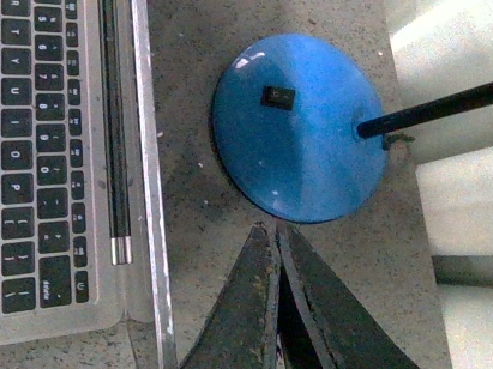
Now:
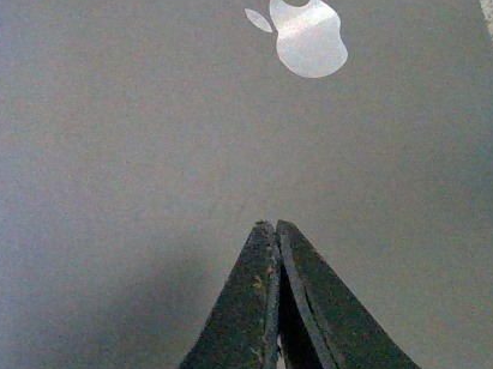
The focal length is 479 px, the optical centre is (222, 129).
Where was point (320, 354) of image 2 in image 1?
on the gripper
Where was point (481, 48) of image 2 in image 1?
[107, 59]
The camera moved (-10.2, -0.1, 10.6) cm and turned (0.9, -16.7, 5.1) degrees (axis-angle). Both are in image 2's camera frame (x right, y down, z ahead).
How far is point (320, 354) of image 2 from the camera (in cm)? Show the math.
Match in image 1: it moves with the camera, so can't triangulate
Estimated depth ≈ 6.8 cm
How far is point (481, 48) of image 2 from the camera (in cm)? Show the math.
Match in image 1: (107, 59)
Lens distortion: small
With the camera's turn undone = (107, 59) rotated by (-0.9, 16.7, -5.1) degrees = (243, 73)
Disparity in x = 243 − 481 = -238 px
Pixels from centre = 243 − 222 = 21 px
Depth = (focal length × move right − pixels from centre × move ahead) ÷ disparity = (479 × (-10.2) − 21 × 10.6) ÷ (-238) = (-4885.8 − 222.6) ÷ (-238) = -5108.4 ÷ (-238) = 21.5 cm
